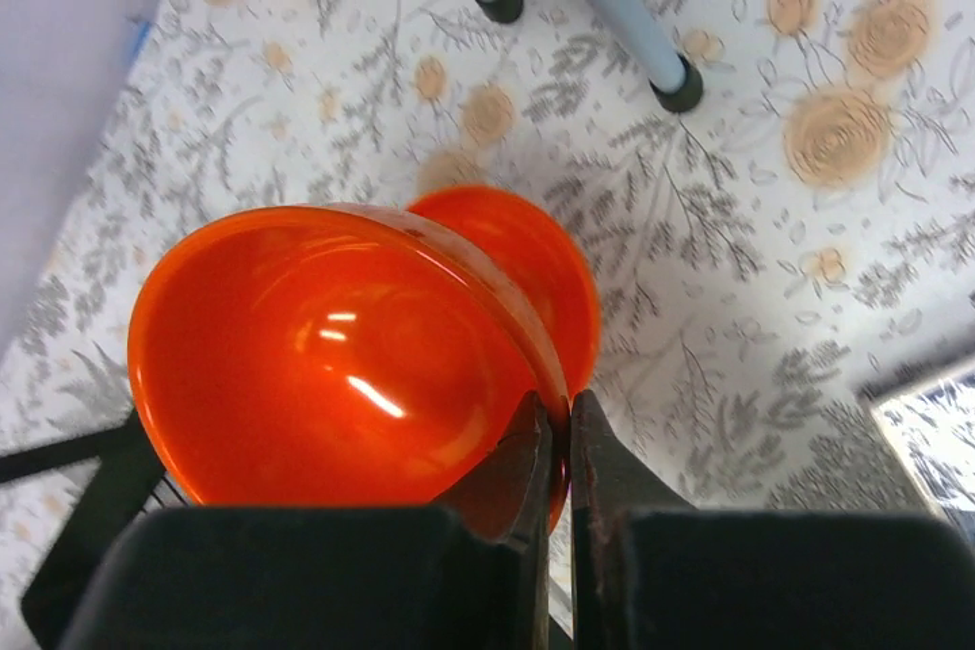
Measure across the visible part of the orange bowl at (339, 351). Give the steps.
Real size ≈ 10.3 cm
Edge pixels: (129, 356), (555, 356)
Size in the image = 555 - 129 = 426 px
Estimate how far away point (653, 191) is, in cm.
26.6
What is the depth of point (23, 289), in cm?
44.5
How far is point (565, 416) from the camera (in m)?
0.13
